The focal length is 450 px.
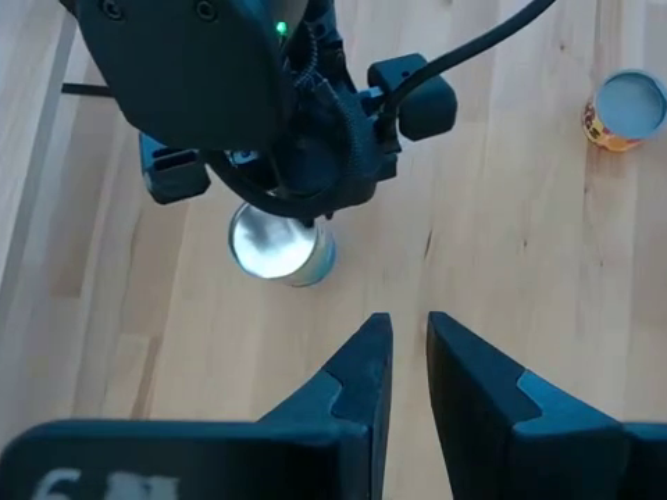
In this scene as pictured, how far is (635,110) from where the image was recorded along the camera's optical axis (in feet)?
1.247

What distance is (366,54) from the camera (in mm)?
456

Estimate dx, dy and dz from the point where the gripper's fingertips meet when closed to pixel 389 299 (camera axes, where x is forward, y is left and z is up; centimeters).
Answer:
(30.8, -3.5, -2.6)

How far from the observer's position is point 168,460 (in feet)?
0.121

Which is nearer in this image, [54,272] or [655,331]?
[655,331]

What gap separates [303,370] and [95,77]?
0.381 metres

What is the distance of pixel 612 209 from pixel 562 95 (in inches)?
4.74

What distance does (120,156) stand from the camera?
0.478 metres

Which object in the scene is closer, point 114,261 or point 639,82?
point 639,82

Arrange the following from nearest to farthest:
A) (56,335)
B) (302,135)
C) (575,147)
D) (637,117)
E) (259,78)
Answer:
(259,78), (302,135), (637,117), (575,147), (56,335)

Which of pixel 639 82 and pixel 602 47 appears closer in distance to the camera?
pixel 639 82

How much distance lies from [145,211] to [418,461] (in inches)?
14.01

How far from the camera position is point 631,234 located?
0.394 metres

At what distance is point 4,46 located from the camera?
33.4cm

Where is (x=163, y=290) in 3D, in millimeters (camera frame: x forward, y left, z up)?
(450, 165, -40)

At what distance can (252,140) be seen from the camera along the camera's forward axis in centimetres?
17.3

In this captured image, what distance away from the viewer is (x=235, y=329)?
434 millimetres

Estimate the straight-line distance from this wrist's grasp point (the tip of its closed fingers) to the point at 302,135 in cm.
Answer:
13.0

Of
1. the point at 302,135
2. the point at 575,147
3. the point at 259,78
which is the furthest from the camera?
the point at 575,147

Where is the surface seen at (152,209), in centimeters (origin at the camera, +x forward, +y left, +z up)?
(46.4, 18.1, 4.1)

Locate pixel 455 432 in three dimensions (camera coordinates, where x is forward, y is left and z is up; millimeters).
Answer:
(80, -22, -33)

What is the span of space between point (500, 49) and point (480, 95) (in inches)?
2.09

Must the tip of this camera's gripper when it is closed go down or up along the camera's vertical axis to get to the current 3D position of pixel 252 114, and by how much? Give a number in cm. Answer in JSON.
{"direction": "up", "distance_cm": 6.9}

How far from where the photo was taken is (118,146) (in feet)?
1.575

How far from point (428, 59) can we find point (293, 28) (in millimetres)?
325

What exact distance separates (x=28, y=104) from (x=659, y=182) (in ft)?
1.711

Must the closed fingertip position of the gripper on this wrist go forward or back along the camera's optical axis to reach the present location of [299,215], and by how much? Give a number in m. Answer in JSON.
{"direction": "forward", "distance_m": 0.119}
